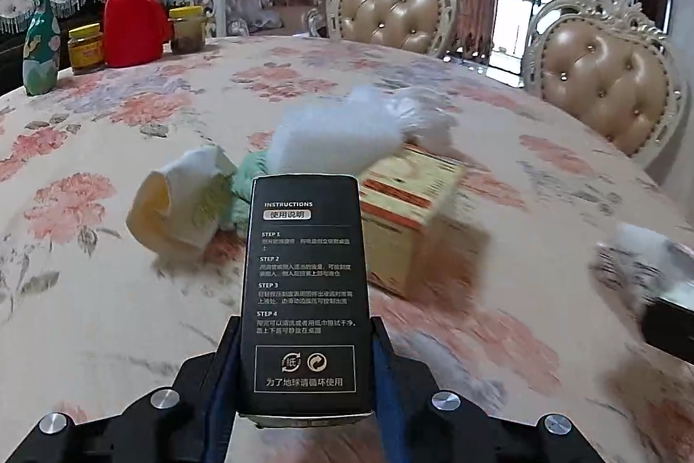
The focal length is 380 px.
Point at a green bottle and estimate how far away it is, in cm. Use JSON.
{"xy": [41, 42], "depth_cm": 54.9}
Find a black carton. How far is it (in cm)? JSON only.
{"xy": [307, 285], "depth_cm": 11.4}
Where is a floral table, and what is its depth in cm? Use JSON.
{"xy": [56, 322], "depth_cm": 18.8}
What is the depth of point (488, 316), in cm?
20.3
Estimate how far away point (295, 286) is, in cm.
11.4
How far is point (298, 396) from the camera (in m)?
0.097
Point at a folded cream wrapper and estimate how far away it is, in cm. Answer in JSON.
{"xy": [179, 205], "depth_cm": 22.1}
